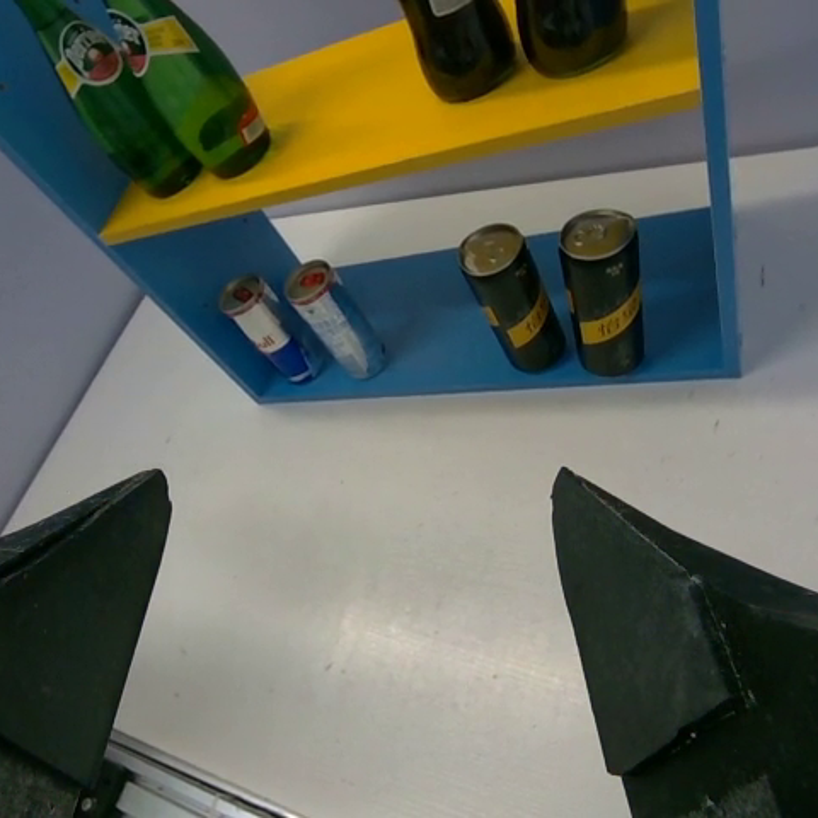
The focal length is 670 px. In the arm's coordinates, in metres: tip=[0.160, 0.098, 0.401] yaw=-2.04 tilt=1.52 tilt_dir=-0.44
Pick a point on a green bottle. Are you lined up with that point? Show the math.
Green bottle: at (190, 77)
Where the gripper would land if it went straight down: (635, 758)
Error right in the image ≈ -0.173 m
Error up in the image ≈ 0.399 m
Image right, in the arm's axes = (cos(yaw), sin(yaw)) = (cos(-2.04), sin(-2.04)) = (-0.452, -0.892)
Image up, in the arm's axes = (-sin(yaw), cos(yaw)) = (0.892, -0.452)
Move = error right * image right + error up * image up = -0.173 * (-0.452, -0.892) + 0.399 * (0.892, -0.452) = (0.434, -0.026) m
Goal = tip + move = (0.160, 0.098) + (0.434, -0.026) = (0.594, 0.072) m
Distance to move = sqrt(0.434^2 + (-0.026)^2) = 0.435 m
Lined up (within 0.02 m)? 0.435 >= 0.02, so no
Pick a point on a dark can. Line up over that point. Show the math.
Dark can: at (496, 263)
Where the gripper would land if it went straight down: (635, 758)
Error right in the image ≈ -0.015 m
Error up in the image ≈ 0.329 m
Image right, in the arm's axes = (cos(yaw), sin(yaw)) = (cos(-2.04), sin(-2.04)) = (-0.452, -0.892)
Image up, in the arm's axes = (-sin(yaw), cos(yaw)) = (0.892, -0.452)
Move = error right * image right + error up * image up = -0.015 * (-0.452, -0.892) + 0.329 * (0.892, -0.452) = (0.300, -0.135) m
Goal = tip + move = (0.160, 0.098) + (0.300, -0.135) = (0.460, -0.037) m
Distance to move = sqrt(0.300^2 + (-0.135)^2) = 0.329 m
Already lined up (within 0.02 m)? 0.329 >= 0.02, so no
